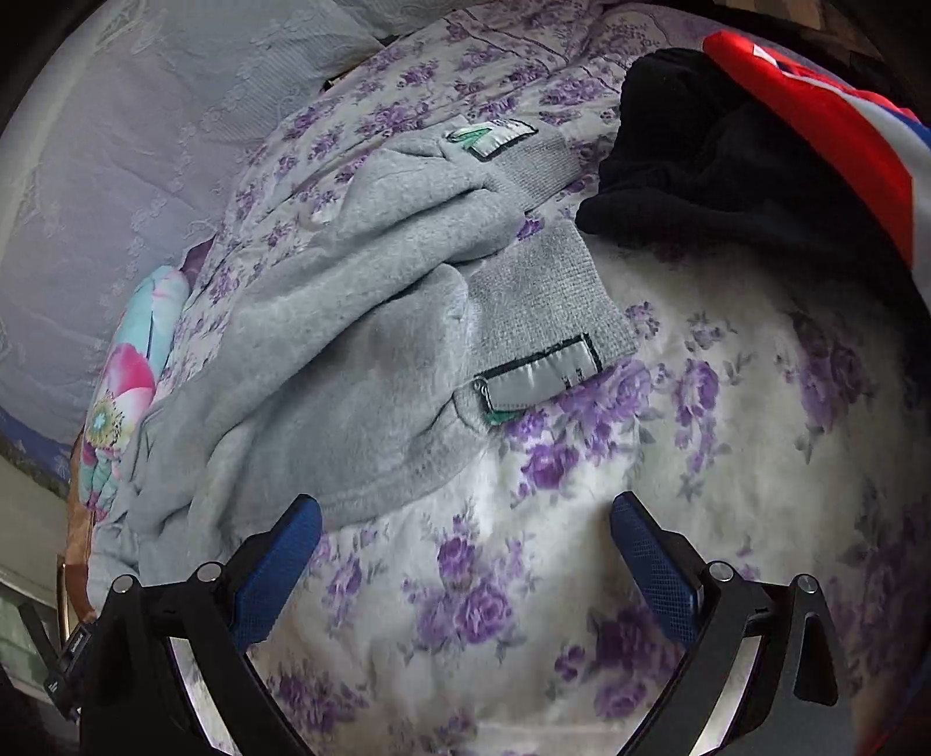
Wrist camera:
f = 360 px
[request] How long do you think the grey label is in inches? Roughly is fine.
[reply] 2 in.
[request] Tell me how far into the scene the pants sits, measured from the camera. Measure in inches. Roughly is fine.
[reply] 7 in.
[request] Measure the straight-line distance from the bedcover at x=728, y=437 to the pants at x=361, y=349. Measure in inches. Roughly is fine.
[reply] 6 in.
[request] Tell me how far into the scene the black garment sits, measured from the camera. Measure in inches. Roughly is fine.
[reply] 4 in.
